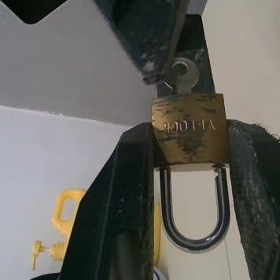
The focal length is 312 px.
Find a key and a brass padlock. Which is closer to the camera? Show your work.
Key: at (183, 74), depth ≈ 11.4 cm
Brass padlock: at (190, 131), depth ≈ 9.1 cm
Depths: 9.1 < 11.4
Closer: brass padlock
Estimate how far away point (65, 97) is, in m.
0.84
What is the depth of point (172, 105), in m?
0.10
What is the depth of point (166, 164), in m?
0.09
